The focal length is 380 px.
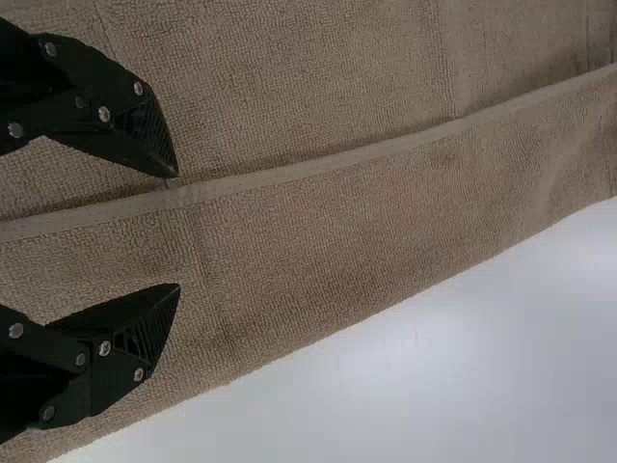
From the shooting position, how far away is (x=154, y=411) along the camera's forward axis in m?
0.21

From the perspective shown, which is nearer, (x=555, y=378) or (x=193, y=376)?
(x=193, y=376)

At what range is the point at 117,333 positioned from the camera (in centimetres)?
13.0

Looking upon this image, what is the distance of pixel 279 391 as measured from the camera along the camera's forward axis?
0.823 ft

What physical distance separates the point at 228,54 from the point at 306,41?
1.78 inches

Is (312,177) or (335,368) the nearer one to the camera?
(312,177)

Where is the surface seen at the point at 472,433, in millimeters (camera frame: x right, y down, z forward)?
(144, 185, 340)

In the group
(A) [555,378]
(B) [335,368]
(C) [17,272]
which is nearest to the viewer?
(C) [17,272]

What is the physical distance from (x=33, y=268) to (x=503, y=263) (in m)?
0.32

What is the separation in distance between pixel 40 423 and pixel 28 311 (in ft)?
0.30

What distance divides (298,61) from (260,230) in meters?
0.10

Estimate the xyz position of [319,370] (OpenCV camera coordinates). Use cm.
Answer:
(0.5, 9.8, 26.1)

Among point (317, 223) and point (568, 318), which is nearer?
point (317, 223)

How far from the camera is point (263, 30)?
20.1 cm

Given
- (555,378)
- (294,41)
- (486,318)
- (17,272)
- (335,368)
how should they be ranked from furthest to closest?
1. (555,378)
2. (486,318)
3. (335,368)
4. (294,41)
5. (17,272)

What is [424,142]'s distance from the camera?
25.4cm

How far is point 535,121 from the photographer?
11.50 inches

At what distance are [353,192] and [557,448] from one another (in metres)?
0.38

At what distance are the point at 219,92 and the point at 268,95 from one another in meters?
0.03

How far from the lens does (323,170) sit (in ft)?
0.75

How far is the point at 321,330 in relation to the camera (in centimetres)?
24.9

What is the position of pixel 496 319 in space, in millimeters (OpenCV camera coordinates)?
(157, 78, 324)

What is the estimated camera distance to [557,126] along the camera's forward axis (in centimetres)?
30.3
